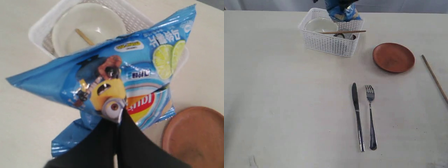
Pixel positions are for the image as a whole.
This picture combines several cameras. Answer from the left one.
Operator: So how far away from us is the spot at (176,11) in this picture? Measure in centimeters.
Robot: Close to 39.0 cm.
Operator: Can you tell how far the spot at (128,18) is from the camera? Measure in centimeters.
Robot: Estimated at 30.5 cm.
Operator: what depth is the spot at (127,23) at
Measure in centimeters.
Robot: That's 31.8 cm.
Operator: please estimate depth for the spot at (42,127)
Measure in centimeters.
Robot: Somewhere near 31.5 cm.
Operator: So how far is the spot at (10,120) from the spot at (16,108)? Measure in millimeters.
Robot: 23 mm
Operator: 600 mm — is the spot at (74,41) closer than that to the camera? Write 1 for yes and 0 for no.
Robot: 1
